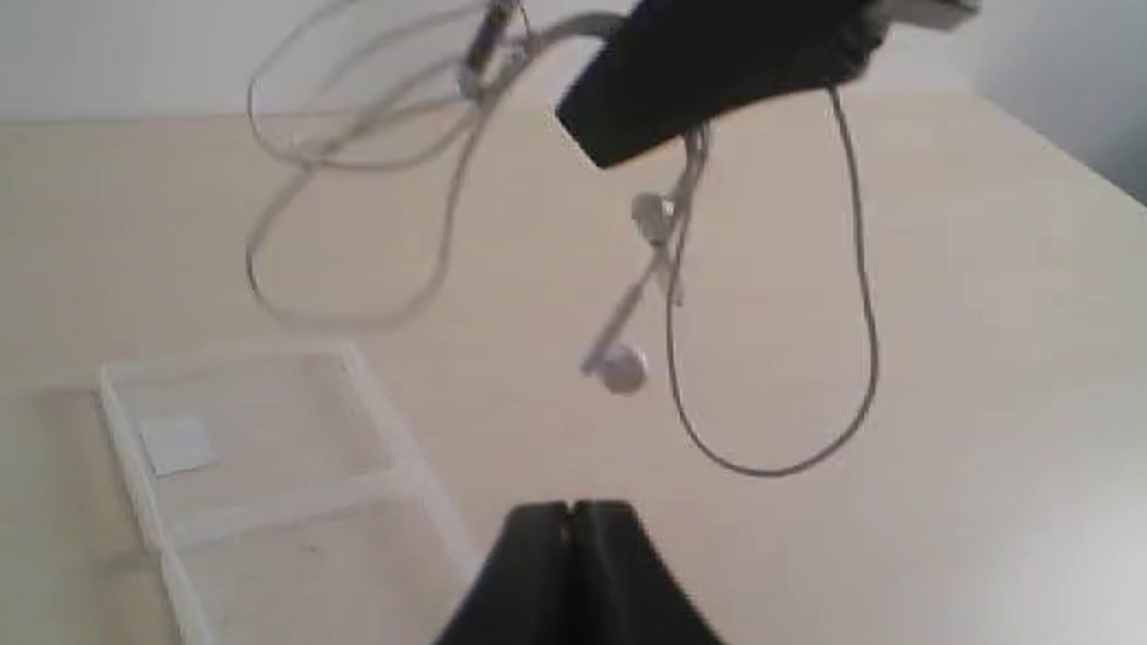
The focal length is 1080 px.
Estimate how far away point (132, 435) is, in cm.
44.4
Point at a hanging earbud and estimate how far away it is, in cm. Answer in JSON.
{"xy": [621, 367], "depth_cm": 56.4}
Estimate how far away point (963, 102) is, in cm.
102.8
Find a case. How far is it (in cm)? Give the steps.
Pixel: (277, 549)
Edge pixels: (161, 575), (433, 483)
Size in the image = sqrt((433 - 161)^2 + (575 - 483)^2) = 287 px
Real size ≈ 11.6 cm
Distance from the camera = focal length * real size / size in the image = 1080 * 11.6 / 287 = 43.7 cm
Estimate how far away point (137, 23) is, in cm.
58.6
